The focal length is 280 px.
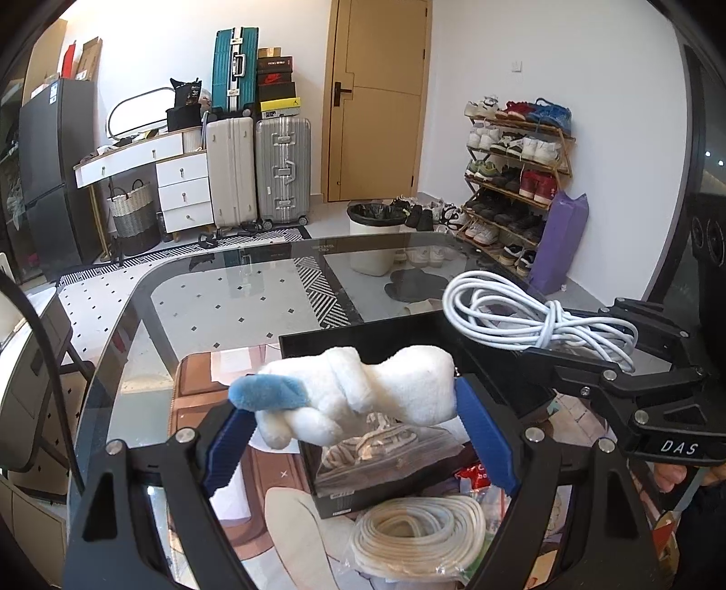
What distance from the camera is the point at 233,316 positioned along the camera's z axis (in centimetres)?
33.6

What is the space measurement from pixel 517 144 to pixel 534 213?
1.421 ft

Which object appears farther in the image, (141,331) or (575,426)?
(141,331)

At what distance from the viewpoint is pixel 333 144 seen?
200.9 cm

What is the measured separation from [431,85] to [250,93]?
158.4 cm

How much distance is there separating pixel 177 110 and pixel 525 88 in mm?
2129

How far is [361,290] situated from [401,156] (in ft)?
7.535

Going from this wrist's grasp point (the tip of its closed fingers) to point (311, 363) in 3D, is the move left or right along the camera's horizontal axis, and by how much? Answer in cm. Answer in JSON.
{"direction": "left", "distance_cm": 1.9}

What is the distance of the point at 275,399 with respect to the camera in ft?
0.280

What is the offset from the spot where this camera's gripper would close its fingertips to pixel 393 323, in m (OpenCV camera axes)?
(0.026, -0.017, 0.092)

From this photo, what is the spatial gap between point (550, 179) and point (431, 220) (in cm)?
90.1

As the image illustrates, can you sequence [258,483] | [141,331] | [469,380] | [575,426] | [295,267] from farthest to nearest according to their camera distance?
[295,267]
[141,331]
[575,426]
[258,483]
[469,380]

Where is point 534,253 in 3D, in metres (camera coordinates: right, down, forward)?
(0.971, -0.271, 1.337)

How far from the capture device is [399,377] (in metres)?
0.111

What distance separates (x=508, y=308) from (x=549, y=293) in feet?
4.928

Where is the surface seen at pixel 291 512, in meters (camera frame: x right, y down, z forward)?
(-0.049, 0.148, 0.150)

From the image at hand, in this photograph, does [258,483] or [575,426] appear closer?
[258,483]

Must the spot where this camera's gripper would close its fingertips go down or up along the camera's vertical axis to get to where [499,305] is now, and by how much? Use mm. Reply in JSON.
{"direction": "up", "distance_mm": 32}

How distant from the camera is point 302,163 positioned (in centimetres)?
156.4

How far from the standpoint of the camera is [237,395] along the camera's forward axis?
3.11 inches

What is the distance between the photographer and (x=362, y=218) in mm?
1123

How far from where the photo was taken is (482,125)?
1.362 meters

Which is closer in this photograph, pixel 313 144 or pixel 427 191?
pixel 313 144

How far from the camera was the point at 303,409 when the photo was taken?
0.091 metres

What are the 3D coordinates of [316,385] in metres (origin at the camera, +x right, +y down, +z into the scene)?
(-0.016, 0.030, 0.096)

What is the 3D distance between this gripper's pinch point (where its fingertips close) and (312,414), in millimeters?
45

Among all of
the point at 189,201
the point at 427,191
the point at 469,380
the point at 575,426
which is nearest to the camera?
the point at 469,380
